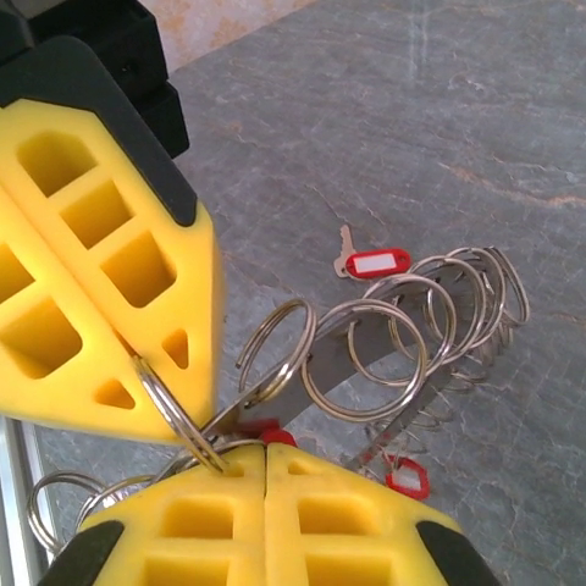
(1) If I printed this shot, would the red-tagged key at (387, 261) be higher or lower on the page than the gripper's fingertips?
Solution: higher
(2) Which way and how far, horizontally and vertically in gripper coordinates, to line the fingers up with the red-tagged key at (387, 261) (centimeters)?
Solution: right 9.0 / down 6.7
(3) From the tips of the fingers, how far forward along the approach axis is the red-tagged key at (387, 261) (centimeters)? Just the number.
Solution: 26.6
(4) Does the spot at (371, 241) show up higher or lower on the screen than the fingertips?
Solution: higher
